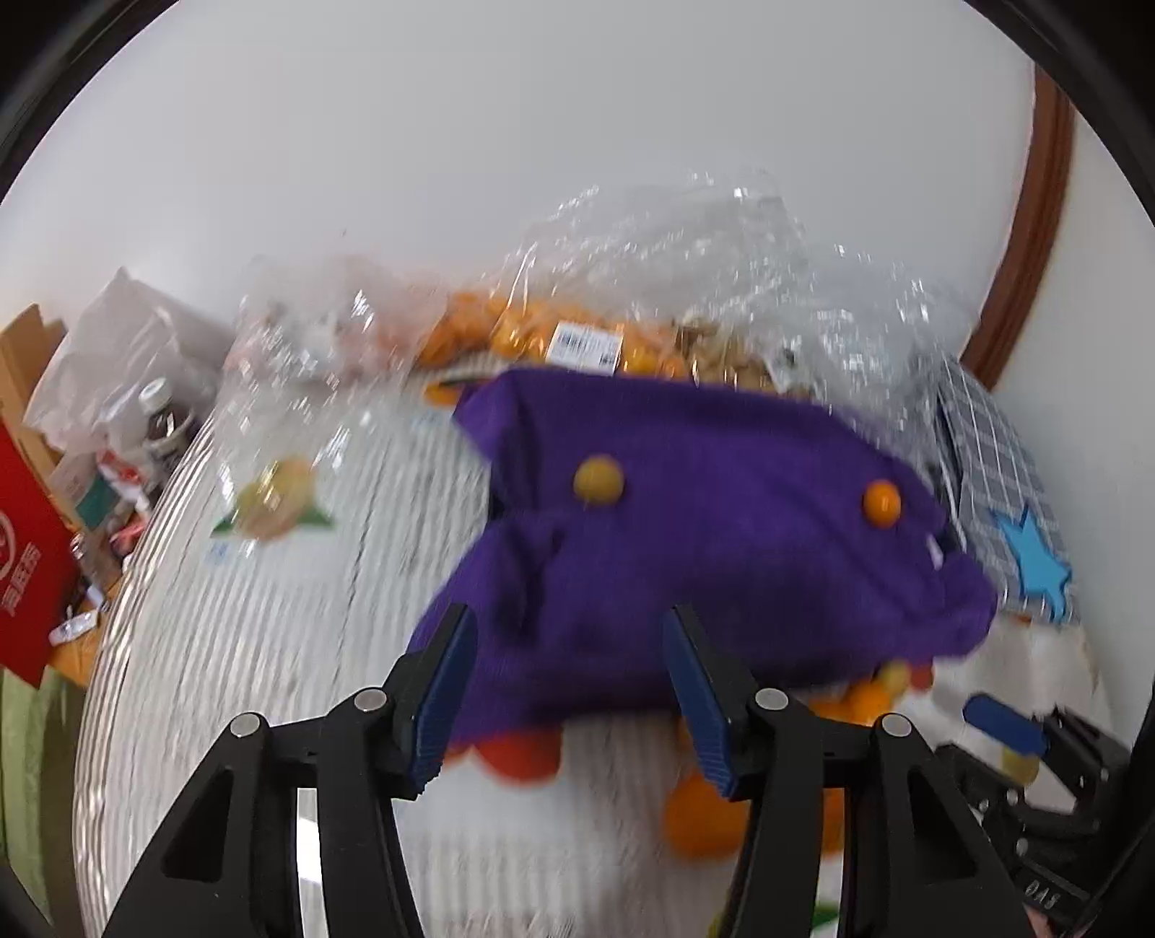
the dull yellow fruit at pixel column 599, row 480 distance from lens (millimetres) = 244
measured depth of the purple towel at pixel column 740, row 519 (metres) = 0.266
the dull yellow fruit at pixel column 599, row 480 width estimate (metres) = 0.028
